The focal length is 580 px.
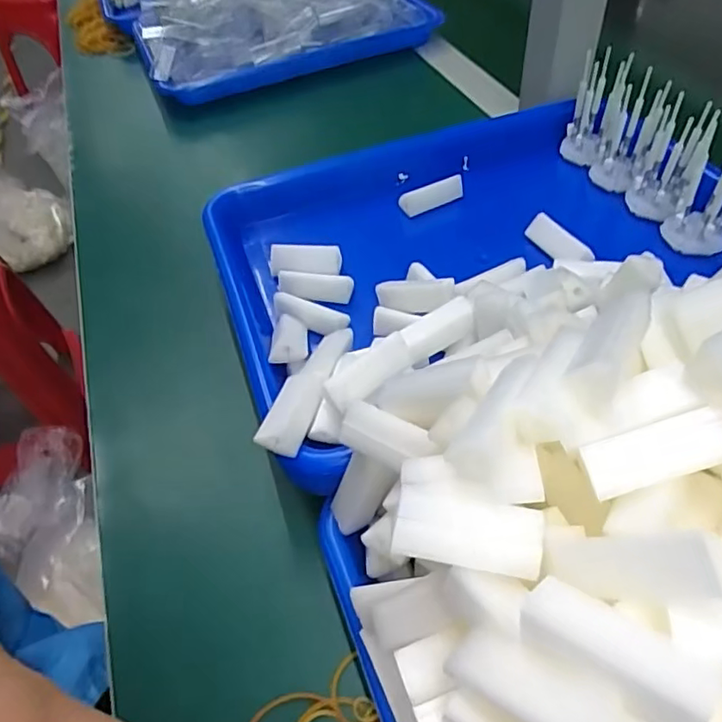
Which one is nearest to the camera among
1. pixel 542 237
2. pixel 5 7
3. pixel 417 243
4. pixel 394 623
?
pixel 394 623

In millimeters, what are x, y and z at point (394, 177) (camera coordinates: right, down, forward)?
(25, -141, 440)

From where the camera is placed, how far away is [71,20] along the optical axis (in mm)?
868

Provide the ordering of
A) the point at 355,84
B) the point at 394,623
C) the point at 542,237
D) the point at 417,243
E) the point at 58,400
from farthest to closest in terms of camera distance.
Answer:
the point at 58,400 > the point at 355,84 > the point at 417,243 > the point at 542,237 > the point at 394,623

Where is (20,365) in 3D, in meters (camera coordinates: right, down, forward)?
(-0.604, 0.008, 1.022)

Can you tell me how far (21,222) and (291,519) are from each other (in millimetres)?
1676

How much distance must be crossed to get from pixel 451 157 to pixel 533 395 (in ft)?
1.033

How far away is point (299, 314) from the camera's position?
346mm

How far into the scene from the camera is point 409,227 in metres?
0.431

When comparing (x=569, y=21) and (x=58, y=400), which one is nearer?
(x=569, y=21)

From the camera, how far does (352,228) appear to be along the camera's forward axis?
0.435 m

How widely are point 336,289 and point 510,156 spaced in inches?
8.08

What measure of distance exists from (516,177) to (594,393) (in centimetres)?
31.4

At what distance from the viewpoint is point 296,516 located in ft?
1.059

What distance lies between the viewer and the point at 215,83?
618 millimetres

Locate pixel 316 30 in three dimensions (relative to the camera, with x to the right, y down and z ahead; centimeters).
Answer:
(-5.0, -37.1, 64.8)

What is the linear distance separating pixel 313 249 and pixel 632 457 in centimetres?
25.4

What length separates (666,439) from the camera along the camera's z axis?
0.176 meters

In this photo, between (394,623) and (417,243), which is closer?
(394,623)

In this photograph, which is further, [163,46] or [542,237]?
[163,46]

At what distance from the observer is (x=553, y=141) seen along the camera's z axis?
45.8 cm

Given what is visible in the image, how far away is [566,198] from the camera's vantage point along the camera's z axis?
44.2 centimetres
